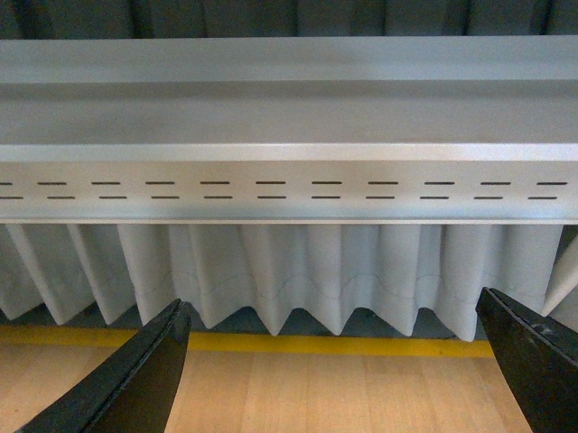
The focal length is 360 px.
Could you estimate how far point 498,262 is from the camera?
27.9 inches from the camera.
Which of point 227,246 and point 173,356 is the camera farther from?
It would be point 227,246.
farther from camera: point 136,246 or point 109,358?
Farther: point 136,246
Find the distance between point 401,271 and the camera.
It's about 28.4 inches away.
Checking: how far is point 311,344 from my camera right now?
The camera is 32.4 inches from point 311,344.
